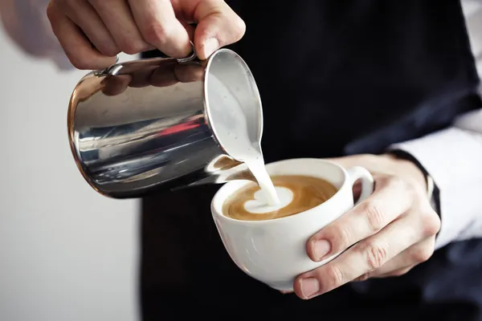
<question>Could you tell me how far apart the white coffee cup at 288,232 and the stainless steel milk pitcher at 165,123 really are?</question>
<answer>11.0 centimetres</answer>
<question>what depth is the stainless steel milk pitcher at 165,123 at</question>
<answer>48.7 centimetres</answer>
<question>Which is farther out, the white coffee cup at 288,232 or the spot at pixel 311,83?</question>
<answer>the spot at pixel 311,83</answer>
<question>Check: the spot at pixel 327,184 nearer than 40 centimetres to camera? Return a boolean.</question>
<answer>false</answer>
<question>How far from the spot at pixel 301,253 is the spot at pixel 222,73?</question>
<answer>13.4 centimetres</answer>
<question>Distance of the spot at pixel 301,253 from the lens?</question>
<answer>52.7 centimetres</answer>
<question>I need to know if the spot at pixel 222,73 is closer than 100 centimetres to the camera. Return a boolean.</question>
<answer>true</answer>
